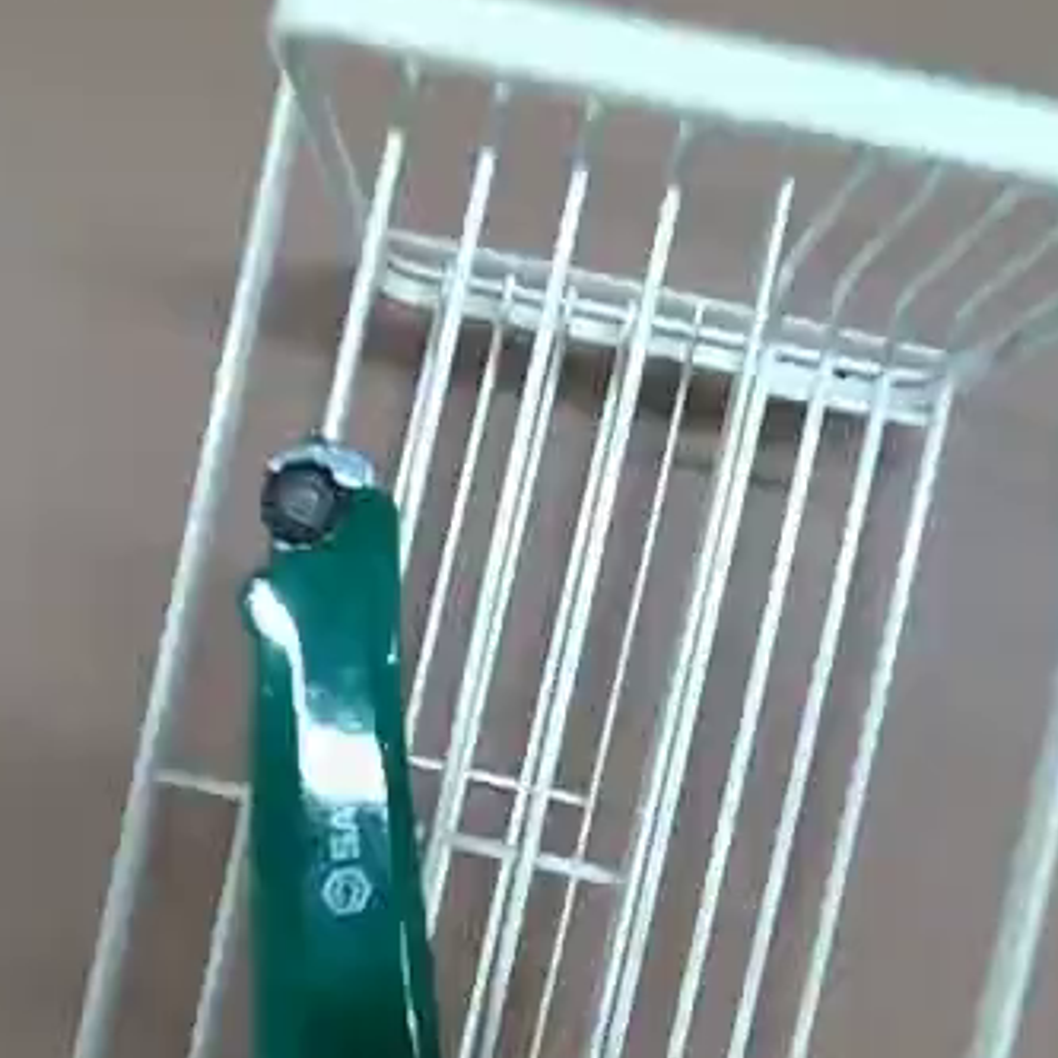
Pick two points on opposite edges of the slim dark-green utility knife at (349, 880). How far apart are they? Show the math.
Real size ≈ 3.0 cm
Endpoints: (253, 888), (417, 876)
Apparent size = sqrt((417 - 253)^2 + (888 - 876)^2) = 164 px
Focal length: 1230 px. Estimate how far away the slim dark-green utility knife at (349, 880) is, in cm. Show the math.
Distance from the camera = focal length * real size / apparent size = 1230 * 3.0 / 164 = 22.5 cm
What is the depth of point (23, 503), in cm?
39.7
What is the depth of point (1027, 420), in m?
0.391
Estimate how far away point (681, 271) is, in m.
0.392
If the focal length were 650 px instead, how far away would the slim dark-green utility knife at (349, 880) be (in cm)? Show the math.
Distance from the camera = focal length * real size / apparent size = 650 * 3.0 / 164 = 11.9 cm
